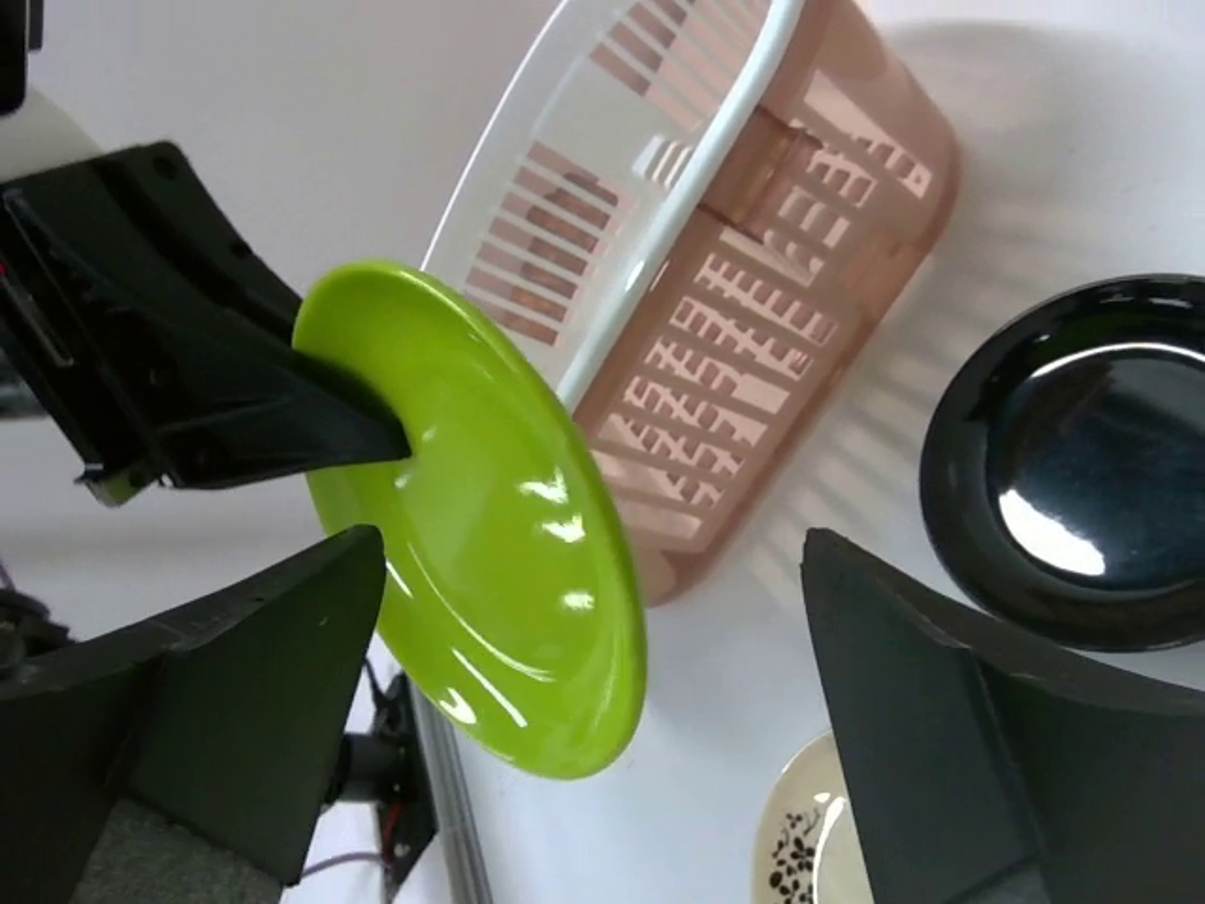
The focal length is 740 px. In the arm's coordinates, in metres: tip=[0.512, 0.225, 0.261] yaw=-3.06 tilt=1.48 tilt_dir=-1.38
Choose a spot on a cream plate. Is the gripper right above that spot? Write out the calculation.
Cream plate: at (810, 852)
Where the gripper would land: (626, 553)
Offset right in the image: about -0.140 m (measured in the arm's xy plane; from this camera angle, the point appears right of the landing spot)
Offset up in the image: about -0.043 m
Image right, in the arm's axes = (cos(yaw), sin(yaw)) = (cos(-3.06), sin(-3.06)) = (-0.997, -0.082)
Image up, in the arm's axes = (-sin(yaw), cos(yaw)) = (0.082, -0.997)
Move = offset right * image right + offset up * image up = -0.140 * (-0.997, -0.082) + (-0.043) * (0.082, -0.997) = (0.136, 0.054) m
Target = tip + move = (0.512, 0.225) + (0.136, 0.054) = (0.648, 0.279) m
Distance to move = sqrt(0.136^2 + 0.054^2) = 0.146 m
Lined up (within 0.02 m)? 0.146 >= 0.02, so no
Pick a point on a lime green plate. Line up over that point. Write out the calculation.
Lime green plate: at (513, 613)
Where the gripper would land: (626, 553)
Offset right in the image: about -0.069 m
Offset up in the image: about 0.009 m (measured in the arm's xy plane; from this camera angle, the point appears below the landing spot)
Image right, in the arm's axes = (cos(yaw), sin(yaw)) = (cos(-3.06), sin(-3.06)) = (-0.997, -0.082)
Image up, in the arm's axes = (-sin(yaw), cos(yaw)) = (0.082, -0.997)
Move = offset right * image right + offset up * image up = -0.069 * (-0.997, -0.082) + 0.009 * (0.082, -0.997) = (0.070, -0.003) m
Target = tip + move = (0.512, 0.225) + (0.070, -0.003) = (0.582, 0.222) m
Distance to move = sqrt(0.070^2 + (-0.003)^2) = 0.070 m
Lined up already (within 0.02 m)? 0.070 >= 0.02, so no
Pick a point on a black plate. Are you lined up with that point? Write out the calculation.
Black plate: at (1064, 443)
Where the gripper would land: (626, 553)
Offset right in the image: about 0.026 m
Offset up in the image: about 0.100 m
Image right, in the arm's axes = (cos(yaw), sin(yaw)) = (cos(-3.06), sin(-3.06)) = (-0.997, -0.082)
Image up, in the arm's axes = (-sin(yaw), cos(yaw)) = (0.082, -0.997)
Move = offset right * image right + offset up * image up = 0.026 * (-0.997, -0.082) + 0.100 * (0.082, -0.997) = (-0.018, -0.102) m
Target = tip + move = (0.512, 0.225) + (-0.018, -0.102) = (0.494, 0.123) m
Distance to move = sqrt((-0.018)^2 + (-0.102)^2) = 0.104 m
Lined up (within 0.02 m)? 0.104 >= 0.02, so no
